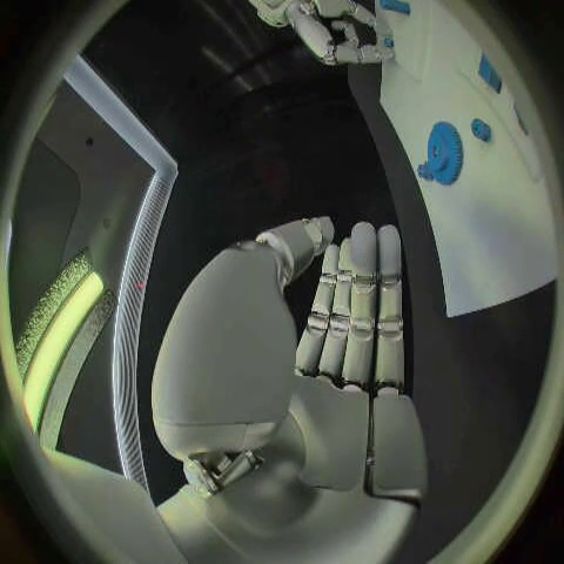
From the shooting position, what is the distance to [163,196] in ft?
3.856

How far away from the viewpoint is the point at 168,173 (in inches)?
47.25

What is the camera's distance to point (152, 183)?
107.4 centimetres

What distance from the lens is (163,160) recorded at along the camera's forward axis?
111.6cm
